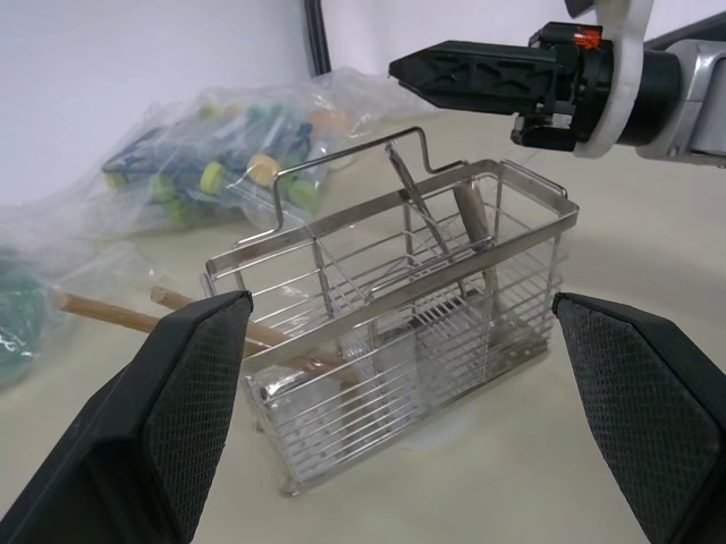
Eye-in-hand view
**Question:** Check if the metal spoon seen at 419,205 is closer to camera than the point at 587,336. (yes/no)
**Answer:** No

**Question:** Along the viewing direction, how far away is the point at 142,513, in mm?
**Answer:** ~60 millimeters

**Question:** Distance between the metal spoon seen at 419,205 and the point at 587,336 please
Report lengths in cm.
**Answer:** ~19.4 centimeters

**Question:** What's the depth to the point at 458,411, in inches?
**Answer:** ~12.1 inches

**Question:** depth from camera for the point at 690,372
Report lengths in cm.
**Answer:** ~6.4 centimeters

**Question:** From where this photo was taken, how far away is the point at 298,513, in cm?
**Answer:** ~26.8 centimeters

